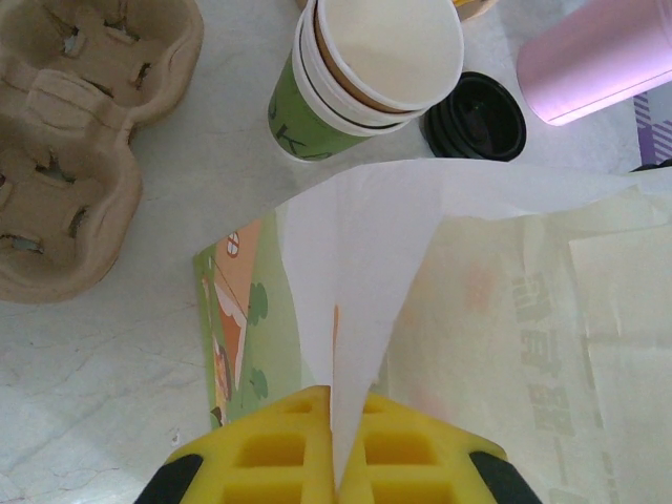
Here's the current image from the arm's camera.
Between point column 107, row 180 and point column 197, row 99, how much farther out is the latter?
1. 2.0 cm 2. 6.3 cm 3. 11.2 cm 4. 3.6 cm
2
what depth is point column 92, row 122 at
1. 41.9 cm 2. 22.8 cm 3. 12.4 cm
2
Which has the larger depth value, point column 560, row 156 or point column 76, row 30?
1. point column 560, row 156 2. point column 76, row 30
1
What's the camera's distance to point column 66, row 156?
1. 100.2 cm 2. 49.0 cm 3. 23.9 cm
3
